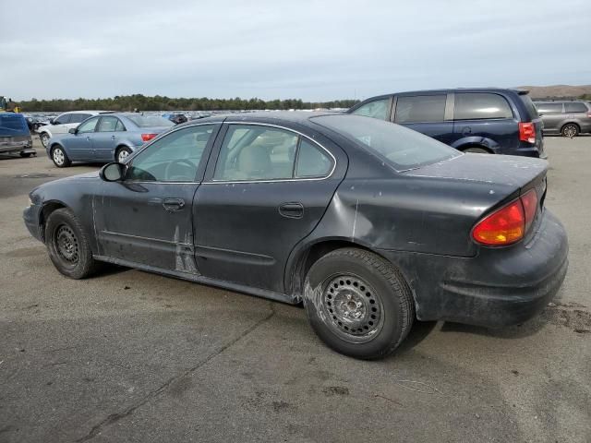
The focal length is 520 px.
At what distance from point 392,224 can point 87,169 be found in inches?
516

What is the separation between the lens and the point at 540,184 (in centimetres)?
342

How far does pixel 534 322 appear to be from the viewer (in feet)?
12.5

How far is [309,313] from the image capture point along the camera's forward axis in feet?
11.5

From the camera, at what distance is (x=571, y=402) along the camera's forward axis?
9.22 feet

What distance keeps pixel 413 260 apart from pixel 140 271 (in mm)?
3178

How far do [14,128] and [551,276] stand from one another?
17.9 m

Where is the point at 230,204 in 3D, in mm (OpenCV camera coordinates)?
(-472, -124, 3756)

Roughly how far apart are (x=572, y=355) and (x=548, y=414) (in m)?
0.76

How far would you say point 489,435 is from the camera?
257cm

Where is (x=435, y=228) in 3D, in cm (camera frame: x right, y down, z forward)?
(80, 4, 297)

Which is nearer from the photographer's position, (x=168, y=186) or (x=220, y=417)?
(x=220, y=417)

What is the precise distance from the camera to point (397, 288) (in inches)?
123

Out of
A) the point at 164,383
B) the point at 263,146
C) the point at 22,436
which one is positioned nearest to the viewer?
the point at 22,436

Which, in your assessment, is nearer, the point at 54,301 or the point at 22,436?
the point at 22,436

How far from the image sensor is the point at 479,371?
318 centimetres

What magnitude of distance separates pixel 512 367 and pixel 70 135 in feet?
46.9

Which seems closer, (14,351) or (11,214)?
(14,351)

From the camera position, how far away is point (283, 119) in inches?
151

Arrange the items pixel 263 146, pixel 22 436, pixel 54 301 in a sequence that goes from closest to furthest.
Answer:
1. pixel 22 436
2. pixel 263 146
3. pixel 54 301

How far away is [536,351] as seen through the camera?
340cm

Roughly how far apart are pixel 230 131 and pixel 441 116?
6.15 metres

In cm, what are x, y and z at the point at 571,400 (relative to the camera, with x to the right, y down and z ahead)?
(151, 98, 284)
